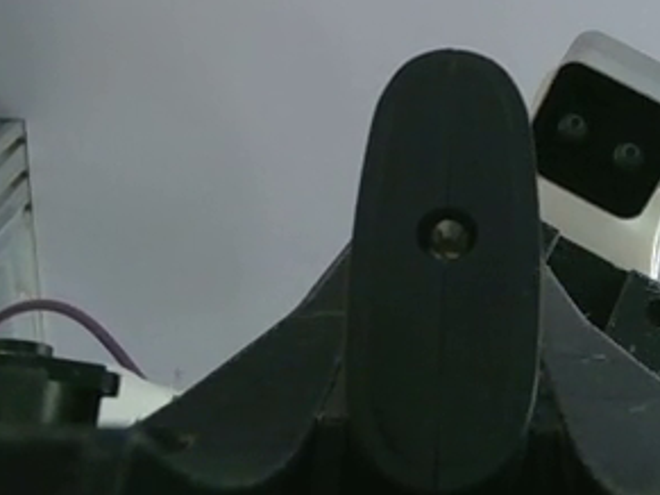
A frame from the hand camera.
- What's the distance from my viewpoint to the spot at pixel <438, 253> (inches)? Digits only.
= 3.4
- What's the distance from my viewpoint to the spot at pixel <162, 275> (inches)? Digits only.
= 33.6
- What's the distance from my viewpoint to the spot at pixel <652, 153> (inches)? Digits only.
= 10.5
- What's the distance from my viewpoint to the spot at pixel <590, 53> (inches)? Digits only.
= 10.6
- What's the distance from my viewpoint to the spot at pixel <223, 421> (inches)? Digits only.
= 3.2
- What's the distance from my viewpoint to the spot at pixel <624, 393> (inches)? Digits only.
= 3.4
